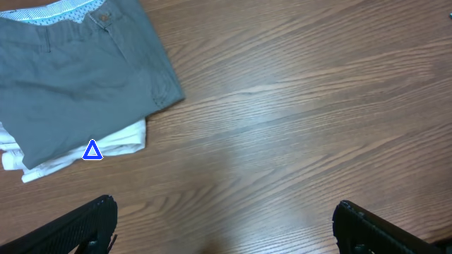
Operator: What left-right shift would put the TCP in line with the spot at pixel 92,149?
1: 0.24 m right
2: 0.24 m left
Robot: 2: 0.24 m left
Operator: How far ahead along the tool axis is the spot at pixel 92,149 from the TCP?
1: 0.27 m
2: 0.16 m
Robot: 1: 0.27 m
